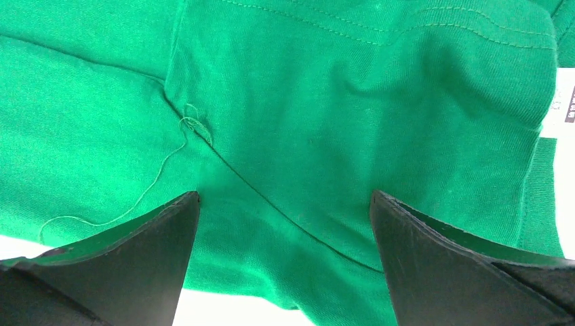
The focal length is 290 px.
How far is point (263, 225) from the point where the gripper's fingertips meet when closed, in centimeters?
2.3

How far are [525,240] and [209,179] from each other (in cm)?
16.5

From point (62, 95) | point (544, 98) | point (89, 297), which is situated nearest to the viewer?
point (89, 297)

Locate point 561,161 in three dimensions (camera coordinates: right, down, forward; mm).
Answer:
(136, -1, 143)

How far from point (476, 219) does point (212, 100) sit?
144mm

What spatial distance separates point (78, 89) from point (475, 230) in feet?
0.705

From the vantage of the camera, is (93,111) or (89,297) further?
(93,111)

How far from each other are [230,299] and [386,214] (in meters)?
0.105

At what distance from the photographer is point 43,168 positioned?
0.522 feet

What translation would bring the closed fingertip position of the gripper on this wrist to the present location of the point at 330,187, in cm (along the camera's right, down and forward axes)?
(2.5, -0.5, 0.6)

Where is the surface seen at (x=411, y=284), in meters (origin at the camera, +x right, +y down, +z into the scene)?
(0.043, 0.042, 0.101)

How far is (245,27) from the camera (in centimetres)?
14.1

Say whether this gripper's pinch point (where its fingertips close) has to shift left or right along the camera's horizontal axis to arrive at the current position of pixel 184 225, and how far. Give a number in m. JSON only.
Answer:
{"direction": "left", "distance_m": 0.043}

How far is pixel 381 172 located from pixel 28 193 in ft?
0.632

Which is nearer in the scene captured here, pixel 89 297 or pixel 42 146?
pixel 89 297

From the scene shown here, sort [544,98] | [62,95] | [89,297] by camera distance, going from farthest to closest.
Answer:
[62,95]
[544,98]
[89,297]

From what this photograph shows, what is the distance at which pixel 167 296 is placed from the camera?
0.363ft

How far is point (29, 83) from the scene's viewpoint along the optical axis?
0.152 meters

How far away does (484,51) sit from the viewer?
0.131 metres

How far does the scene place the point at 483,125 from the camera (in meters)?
0.139

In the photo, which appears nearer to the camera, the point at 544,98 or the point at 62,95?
the point at 544,98

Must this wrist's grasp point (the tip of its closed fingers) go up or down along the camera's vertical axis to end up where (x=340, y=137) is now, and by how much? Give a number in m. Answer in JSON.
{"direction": "up", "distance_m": 0.031}

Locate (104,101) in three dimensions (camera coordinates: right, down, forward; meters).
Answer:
(-0.096, -0.033, 0.153)

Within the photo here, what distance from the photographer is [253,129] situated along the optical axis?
15.1cm

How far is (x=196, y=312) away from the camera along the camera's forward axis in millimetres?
170

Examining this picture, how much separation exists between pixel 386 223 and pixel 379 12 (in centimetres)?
9.8

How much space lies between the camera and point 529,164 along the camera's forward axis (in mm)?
137
